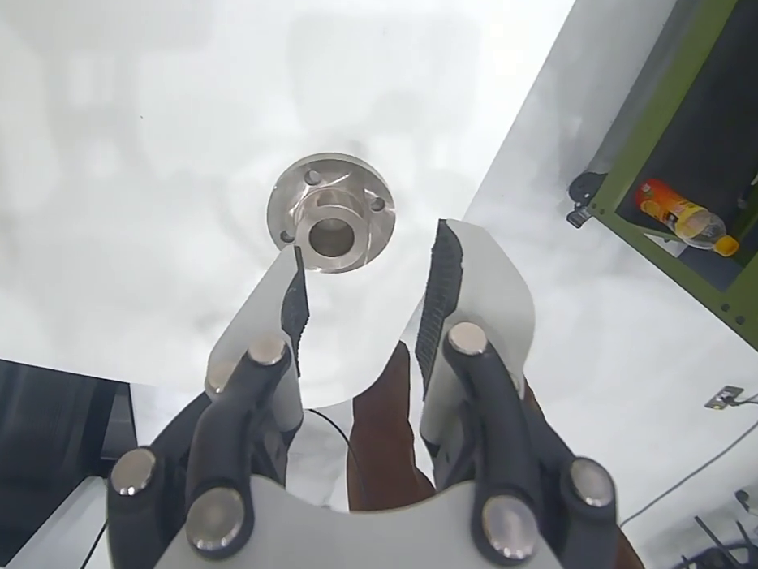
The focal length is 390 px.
Q1. Tell me if the orange bottle @ (x=684, y=221) would slide into a 4 in opening without touching the sides. Reply YES or NO.
A1. YES

Q2. What depth would a depth sensor at the camera report for the orange bottle @ (x=684, y=221), in inches?
A2. 26.2

Q3. Which one is farther, camera-wise: the green rack @ (x=688, y=45) or the small metal flange @ (x=328, y=225)?
A3. green rack

